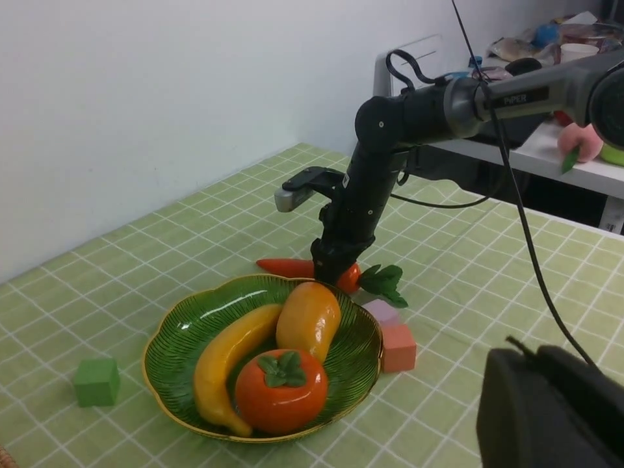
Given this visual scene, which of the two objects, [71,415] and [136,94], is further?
[136,94]

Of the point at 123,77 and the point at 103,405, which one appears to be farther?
the point at 123,77

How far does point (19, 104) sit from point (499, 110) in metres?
0.549

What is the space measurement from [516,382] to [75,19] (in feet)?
2.487

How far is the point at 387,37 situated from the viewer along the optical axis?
1.277 meters

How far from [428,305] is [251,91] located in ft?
1.619

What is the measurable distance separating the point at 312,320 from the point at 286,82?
58.9 centimetres

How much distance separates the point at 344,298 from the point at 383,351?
0.090m

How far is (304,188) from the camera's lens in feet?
2.287

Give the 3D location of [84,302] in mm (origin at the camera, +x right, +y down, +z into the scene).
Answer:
(-290, 87, 741)

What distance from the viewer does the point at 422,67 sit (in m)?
1.462

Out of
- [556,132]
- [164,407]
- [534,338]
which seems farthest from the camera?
[556,132]

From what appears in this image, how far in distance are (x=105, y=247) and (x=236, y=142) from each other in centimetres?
30.5

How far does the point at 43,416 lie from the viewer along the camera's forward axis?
1.914 feet

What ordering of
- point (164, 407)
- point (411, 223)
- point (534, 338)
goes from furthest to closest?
point (411, 223) > point (534, 338) > point (164, 407)

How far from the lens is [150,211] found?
93.4 cm

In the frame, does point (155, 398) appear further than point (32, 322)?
No

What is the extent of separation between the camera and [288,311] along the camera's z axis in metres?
0.636

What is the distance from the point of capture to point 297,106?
112.6 cm

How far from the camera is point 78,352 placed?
664 mm

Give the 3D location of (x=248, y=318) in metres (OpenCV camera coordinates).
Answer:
(-0.071, 0.094, 0.653)

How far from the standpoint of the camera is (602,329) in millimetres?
713

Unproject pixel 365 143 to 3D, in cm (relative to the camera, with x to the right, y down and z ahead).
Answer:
(5.7, -9.6, 62.6)
